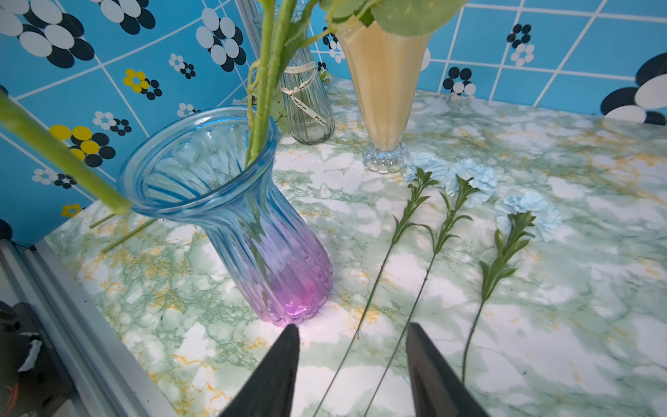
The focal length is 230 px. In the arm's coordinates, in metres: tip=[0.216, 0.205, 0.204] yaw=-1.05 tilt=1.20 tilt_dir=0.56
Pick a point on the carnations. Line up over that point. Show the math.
Carnations: pixel (469, 181)
Spot straight below the gripper: (367, 393)
Error right in the image ≈ 0.163 m
Error up in the image ≈ 0.229 m
Image right, in the arm's axes = (cos(yaw), sin(yaw)) = (cos(-1.05), sin(-1.05)) = (0.498, -0.867)
Image up, in the arm's axes = (-sin(yaw), cos(yaw)) = (0.867, 0.498)
Move = error right × image right + error up × image up = 0.163 × (0.498, -0.867) + 0.229 × (0.867, 0.498) = (0.280, -0.027) m
New position = tip + move = (0.216, 0.205) + (0.280, -0.027) = (0.496, 0.178) m
Length of the move = √(0.280² + (-0.027)²) = 0.281 m
Already lined up (within 0.02 m)? 0.281 ≥ 0.02, so no
